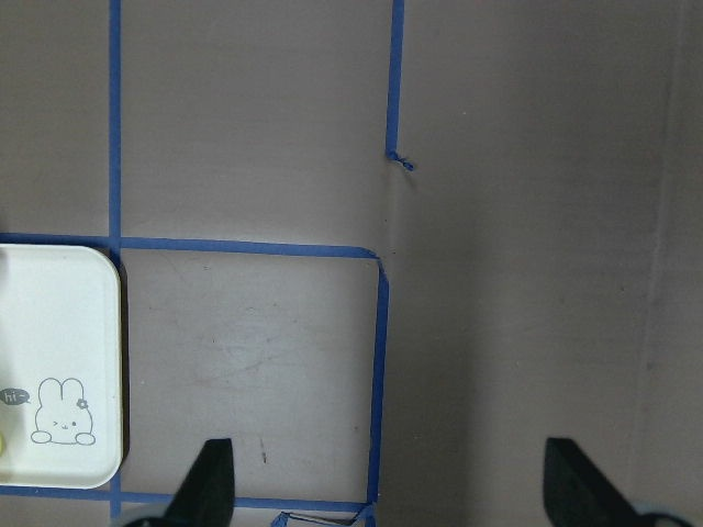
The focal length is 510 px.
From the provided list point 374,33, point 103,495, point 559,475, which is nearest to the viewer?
point 559,475

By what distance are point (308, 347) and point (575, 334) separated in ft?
0.790

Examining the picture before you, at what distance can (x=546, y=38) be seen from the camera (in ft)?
1.420

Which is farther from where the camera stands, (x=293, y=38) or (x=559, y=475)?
(x=293, y=38)

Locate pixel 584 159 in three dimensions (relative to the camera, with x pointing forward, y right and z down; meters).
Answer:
(0.443, 0.200, -0.092)

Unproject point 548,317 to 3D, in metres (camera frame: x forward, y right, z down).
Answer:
(0.457, 0.174, 0.047)

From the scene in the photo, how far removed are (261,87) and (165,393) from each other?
288mm

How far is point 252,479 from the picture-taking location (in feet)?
1.555

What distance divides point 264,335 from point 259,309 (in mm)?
24

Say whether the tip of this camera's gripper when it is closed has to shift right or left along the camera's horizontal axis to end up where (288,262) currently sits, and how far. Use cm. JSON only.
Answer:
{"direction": "left", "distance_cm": 7.1}

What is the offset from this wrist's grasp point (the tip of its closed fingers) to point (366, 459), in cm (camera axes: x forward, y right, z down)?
(31.1, -0.1, 12.2)

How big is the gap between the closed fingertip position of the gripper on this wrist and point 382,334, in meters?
0.299

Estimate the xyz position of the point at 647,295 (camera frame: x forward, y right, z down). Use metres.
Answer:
(0.455, 0.262, 0.027)

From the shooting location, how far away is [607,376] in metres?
0.463

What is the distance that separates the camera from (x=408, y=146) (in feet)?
1.451

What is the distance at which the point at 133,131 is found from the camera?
0.442m

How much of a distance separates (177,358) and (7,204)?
0.662 ft

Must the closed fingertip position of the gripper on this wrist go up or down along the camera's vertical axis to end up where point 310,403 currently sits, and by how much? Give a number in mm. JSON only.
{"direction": "down", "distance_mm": 69}

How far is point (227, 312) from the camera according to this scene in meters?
0.458

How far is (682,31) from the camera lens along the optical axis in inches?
16.99

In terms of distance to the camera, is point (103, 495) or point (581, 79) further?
point (103, 495)

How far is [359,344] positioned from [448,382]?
0.290ft

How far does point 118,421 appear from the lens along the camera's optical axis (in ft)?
1.524

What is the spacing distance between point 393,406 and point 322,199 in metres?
0.199

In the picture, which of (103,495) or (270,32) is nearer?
(270,32)

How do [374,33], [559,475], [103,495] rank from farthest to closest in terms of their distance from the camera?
[103,495], [374,33], [559,475]

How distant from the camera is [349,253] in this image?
0.452 meters
